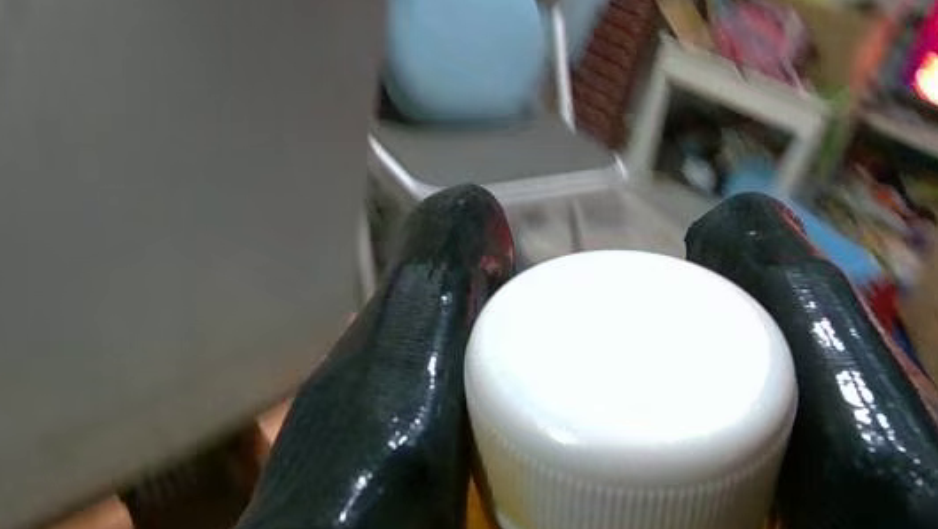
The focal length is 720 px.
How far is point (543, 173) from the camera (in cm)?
105.1
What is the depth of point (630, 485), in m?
0.055
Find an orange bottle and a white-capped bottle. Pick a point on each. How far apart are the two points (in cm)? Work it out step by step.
Orange bottle: pixel (630, 519), depth ≈ 5.6 cm
White-capped bottle: pixel (630, 412), depth ≈ 5.7 cm
Gap in the image plane ≈ 0.8 cm
Depth gap = 5.7 - 5.6 = 0.1 cm
Total distance = √(gap in the image plane² + depth gap²) = √(0.8² + 0.1²) = 0.8 cm
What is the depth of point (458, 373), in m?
0.063
